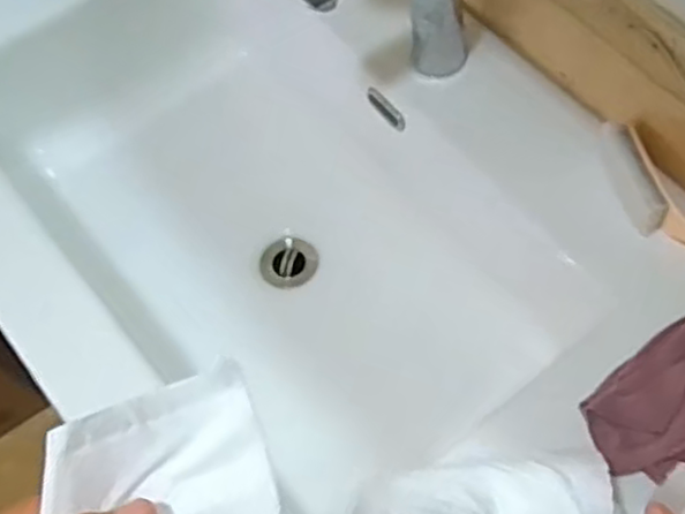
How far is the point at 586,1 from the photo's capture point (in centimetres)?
63.3

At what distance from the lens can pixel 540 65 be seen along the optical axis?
0.732 m

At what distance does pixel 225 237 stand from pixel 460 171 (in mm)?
302

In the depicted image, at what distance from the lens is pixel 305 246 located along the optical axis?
85.7 cm

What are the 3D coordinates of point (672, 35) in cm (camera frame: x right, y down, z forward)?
(24.1, -16.0, 58.1)

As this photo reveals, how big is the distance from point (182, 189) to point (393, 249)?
0.848 feet

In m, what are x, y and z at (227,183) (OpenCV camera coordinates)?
(-0.127, -0.081, 0.960)

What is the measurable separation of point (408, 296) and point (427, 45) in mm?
258

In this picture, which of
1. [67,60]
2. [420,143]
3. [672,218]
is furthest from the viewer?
[67,60]

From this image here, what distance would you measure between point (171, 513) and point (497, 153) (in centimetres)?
53.9

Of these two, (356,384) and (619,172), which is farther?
(356,384)

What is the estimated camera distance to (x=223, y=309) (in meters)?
0.929

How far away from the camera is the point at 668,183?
0.655 meters

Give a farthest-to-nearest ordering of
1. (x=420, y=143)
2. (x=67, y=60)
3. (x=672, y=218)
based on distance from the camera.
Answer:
1. (x=67, y=60)
2. (x=420, y=143)
3. (x=672, y=218)

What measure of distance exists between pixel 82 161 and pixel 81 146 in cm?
1.6

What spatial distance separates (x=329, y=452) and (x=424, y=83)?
16.35 inches

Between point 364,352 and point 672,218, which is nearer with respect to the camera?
point 672,218

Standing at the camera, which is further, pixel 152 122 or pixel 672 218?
pixel 152 122

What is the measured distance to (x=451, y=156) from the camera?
80.4 centimetres

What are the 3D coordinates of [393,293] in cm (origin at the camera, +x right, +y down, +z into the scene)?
(5.7, 4.0, 86.8)

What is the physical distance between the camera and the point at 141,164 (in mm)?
935

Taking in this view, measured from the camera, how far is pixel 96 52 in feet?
2.987

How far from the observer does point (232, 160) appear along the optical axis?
3.150 ft
